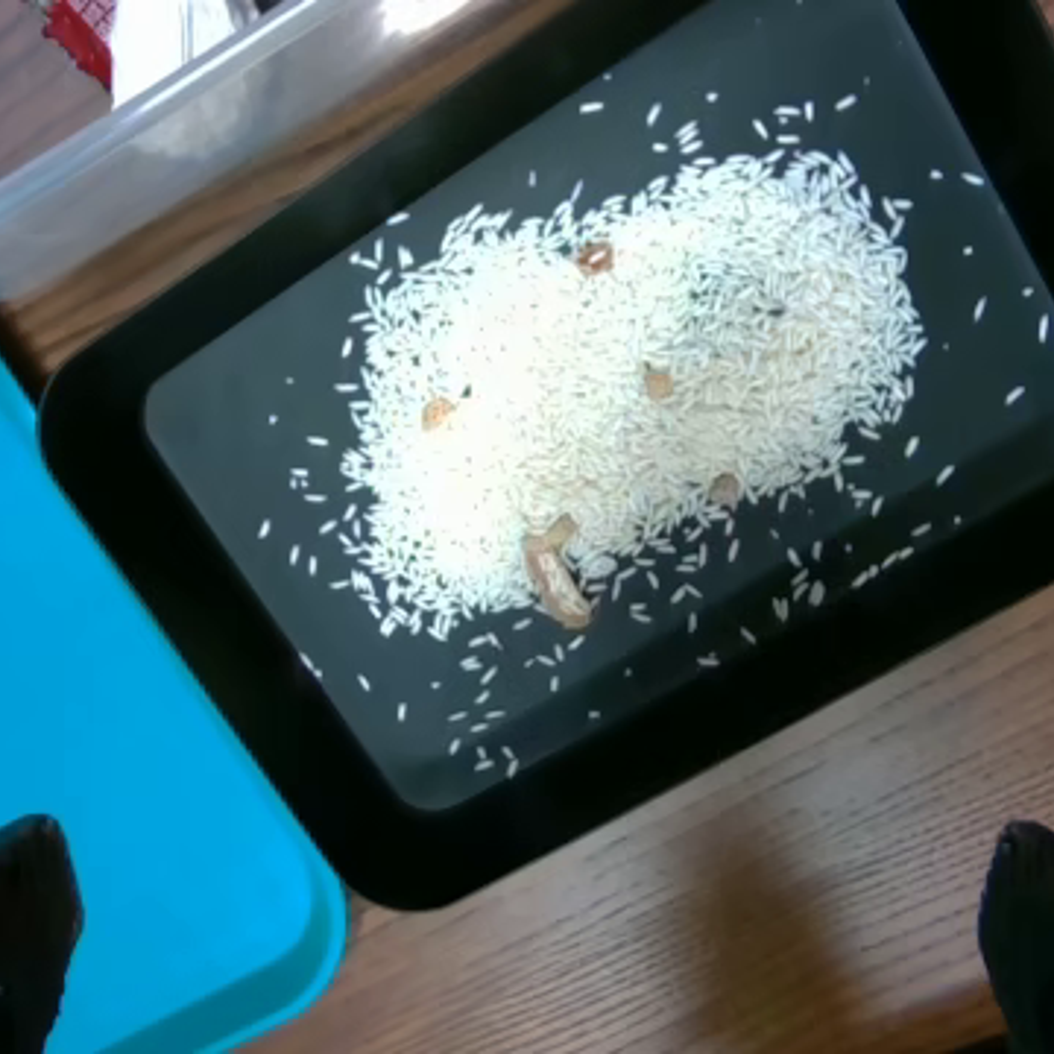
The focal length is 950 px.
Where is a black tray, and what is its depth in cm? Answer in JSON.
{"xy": [171, 458], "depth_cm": 29.7}
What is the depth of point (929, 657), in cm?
29.8
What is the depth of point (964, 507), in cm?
28.5
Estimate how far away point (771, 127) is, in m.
0.265
